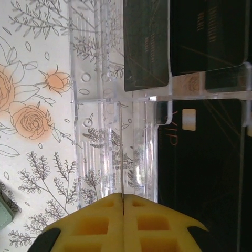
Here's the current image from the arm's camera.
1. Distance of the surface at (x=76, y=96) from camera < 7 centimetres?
no
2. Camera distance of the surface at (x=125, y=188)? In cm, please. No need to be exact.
18 centimetres
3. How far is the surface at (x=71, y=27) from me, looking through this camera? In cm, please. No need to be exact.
16 centimetres
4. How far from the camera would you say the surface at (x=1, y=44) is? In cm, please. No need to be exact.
15 centimetres
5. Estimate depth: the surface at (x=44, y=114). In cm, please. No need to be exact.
16 centimetres
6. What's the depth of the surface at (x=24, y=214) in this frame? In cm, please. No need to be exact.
17 centimetres
